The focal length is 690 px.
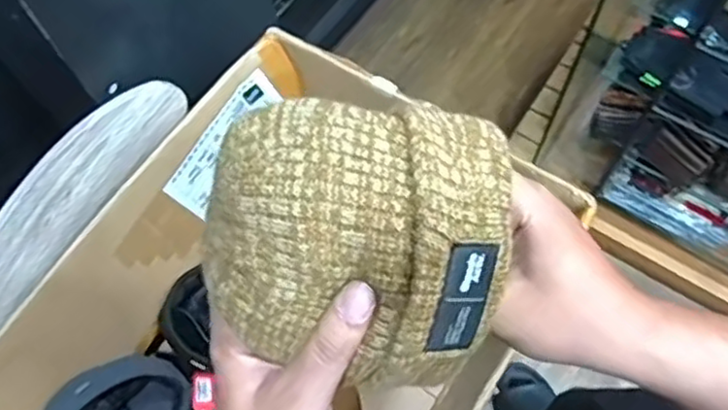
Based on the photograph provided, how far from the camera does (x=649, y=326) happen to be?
1.200ft

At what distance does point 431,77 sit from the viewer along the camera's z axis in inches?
75.43

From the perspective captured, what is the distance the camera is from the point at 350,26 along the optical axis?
200.4cm

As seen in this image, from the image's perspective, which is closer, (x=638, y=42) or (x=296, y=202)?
(x=296, y=202)

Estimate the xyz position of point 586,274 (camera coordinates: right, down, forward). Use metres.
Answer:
(0.118, 0.037, 0.365)

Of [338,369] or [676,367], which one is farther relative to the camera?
[676,367]

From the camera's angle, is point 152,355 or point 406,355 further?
point 152,355

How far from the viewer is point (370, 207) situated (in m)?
0.31

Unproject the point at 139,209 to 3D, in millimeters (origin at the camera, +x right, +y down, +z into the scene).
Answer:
(-302, 6, 923)

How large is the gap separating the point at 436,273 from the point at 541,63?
1.63 m

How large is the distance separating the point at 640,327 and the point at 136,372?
76.9 cm

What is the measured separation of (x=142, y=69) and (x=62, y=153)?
15.5 centimetres

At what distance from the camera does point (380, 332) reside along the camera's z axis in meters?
0.33

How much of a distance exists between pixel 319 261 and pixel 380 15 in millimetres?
1780

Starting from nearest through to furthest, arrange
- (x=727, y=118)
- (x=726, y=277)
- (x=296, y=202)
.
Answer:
(x=296, y=202) → (x=727, y=118) → (x=726, y=277)

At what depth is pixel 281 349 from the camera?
35.5 centimetres

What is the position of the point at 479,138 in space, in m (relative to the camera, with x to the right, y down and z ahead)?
(0.058, -0.034, 0.349)

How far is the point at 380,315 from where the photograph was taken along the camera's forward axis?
32.7 cm

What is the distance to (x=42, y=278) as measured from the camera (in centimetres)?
84.5

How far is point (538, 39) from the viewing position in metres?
1.82

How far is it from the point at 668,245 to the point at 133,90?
4.007 ft

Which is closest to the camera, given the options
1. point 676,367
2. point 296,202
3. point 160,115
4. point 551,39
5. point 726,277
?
point 296,202

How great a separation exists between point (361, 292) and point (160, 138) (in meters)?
0.71
